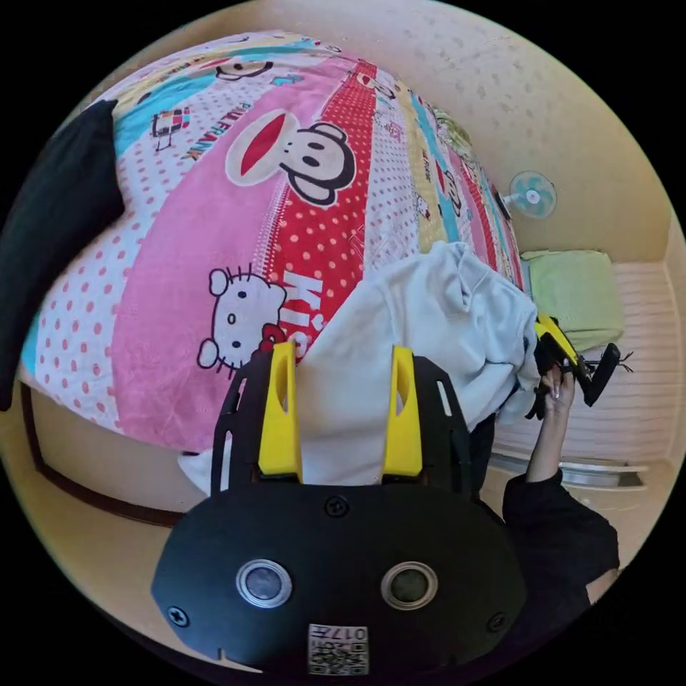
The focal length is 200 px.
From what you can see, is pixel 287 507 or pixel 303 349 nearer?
pixel 287 507

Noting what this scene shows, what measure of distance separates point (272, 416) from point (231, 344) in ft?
0.304

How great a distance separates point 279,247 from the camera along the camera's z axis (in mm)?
166

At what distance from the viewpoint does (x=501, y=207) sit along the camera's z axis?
0.954 metres

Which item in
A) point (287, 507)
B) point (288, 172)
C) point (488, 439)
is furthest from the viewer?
point (488, 439)

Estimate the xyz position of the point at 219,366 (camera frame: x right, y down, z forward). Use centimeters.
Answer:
(-9.8, 1.3, 13.6)

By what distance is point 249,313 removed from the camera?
149mm

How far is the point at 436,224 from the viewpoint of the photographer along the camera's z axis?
1.168 feet

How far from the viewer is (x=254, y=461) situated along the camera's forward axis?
61 millimetres

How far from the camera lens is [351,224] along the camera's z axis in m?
0.219

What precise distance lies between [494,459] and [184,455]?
2.288 m

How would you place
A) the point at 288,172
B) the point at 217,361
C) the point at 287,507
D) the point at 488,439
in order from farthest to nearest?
the point at 488,439, the point at 288,172, the point at 217,361, the point at 287,507

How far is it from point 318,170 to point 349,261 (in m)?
0.142

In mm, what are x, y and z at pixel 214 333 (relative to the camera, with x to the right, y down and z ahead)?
(-100, -12, 134)

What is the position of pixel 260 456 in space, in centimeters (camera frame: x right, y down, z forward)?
(-3.1, 3.9, 6.3)

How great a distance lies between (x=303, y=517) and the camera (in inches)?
1.67

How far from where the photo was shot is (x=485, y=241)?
22.65 inches

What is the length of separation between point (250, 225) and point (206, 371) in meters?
0.135

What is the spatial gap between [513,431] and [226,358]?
9.477 feet

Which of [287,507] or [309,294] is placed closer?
[287,507]

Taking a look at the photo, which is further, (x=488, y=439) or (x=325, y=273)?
(x=488, y=439)

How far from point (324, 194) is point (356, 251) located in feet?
0.283

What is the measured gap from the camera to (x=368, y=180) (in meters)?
0.244
